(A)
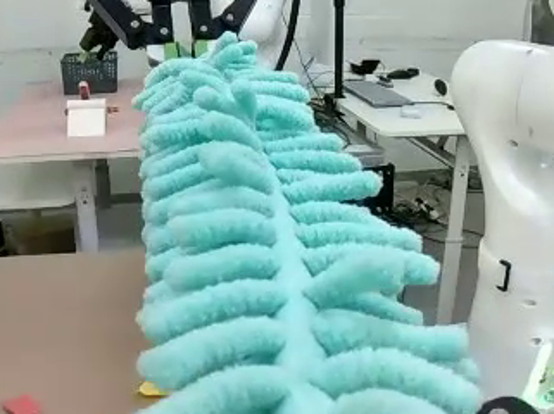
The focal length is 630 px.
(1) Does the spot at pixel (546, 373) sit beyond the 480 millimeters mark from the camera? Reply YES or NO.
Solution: YES.
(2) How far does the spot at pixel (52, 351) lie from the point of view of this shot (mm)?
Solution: 525 millimeters.
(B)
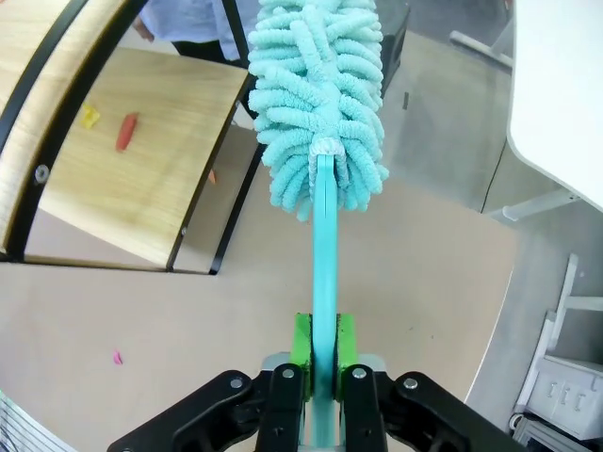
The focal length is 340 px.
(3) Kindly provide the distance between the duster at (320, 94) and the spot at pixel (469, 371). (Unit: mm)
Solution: 449 millimeters.
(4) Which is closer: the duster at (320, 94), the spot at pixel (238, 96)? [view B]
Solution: The duster at (320, 94).
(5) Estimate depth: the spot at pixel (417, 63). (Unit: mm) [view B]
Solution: 1379 millimeters.
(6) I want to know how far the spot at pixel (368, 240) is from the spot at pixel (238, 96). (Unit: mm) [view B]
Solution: 246 millimeters.
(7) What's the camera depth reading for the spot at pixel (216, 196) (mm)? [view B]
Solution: 448 millimeters.
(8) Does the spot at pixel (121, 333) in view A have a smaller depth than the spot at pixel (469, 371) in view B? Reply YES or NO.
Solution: NO.
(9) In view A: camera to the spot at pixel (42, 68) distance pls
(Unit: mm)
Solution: 3007 millimeters.
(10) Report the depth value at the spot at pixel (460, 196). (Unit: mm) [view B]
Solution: 1297 millimeters.
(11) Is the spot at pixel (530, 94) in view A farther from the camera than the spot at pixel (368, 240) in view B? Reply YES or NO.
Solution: YES.
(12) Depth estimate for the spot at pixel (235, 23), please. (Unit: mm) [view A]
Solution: 388 millimeters.
